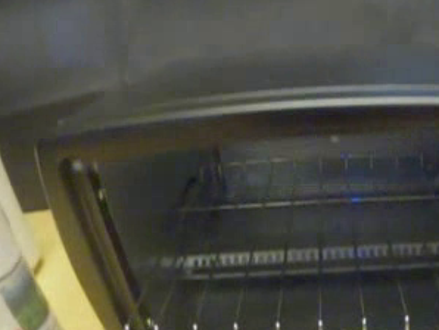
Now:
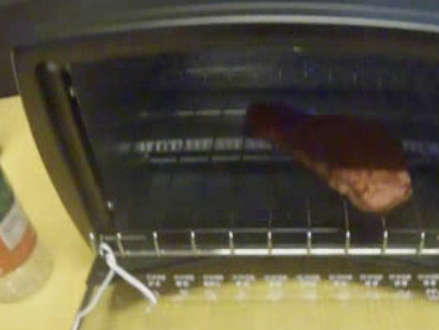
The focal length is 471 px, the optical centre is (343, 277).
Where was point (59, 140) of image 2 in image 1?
[90, 245]
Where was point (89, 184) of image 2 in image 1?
[121, 288]
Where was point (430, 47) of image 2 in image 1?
out of view
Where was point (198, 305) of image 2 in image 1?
out of view
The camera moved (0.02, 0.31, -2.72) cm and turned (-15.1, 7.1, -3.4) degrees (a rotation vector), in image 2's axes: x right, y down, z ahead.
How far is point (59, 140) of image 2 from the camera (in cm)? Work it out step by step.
Match in image 1: (90, 245)
Lens distortion: too large to triangulate
Depth ≈ 23.1 cm
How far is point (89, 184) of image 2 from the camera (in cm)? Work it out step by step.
Match in image 1: (121, 288)
Lens distortion: too large to triangulate
Depth ≈ 26.6 cm
